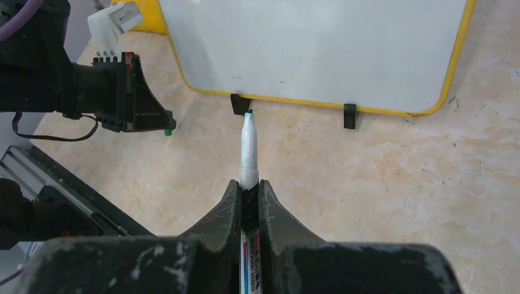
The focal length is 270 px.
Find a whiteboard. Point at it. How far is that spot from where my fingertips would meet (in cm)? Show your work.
Where the fingertips would meet: pixel (253, 185), depth: about 14.9 cm
Whiteboard: pixel (331, 53), depth: about 28.1 cm
Ahead = object depth - fingertip depth = 28.1 - 14.9 = 13.2 cm
Right of the fingertips: about 8.0 cm
Down from the fingertips: about -12.2 cm
Total distance = sqrt(ahead^2 + right^2 + down^2) = sqrt(13.2^2 + 8.0^2 + (-12.2)^2) = 19.7 cm
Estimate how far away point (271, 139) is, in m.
0.366
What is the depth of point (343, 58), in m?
0.278
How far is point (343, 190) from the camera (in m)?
0.310
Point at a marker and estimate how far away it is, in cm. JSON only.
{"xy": [249, 146], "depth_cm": 13.3}
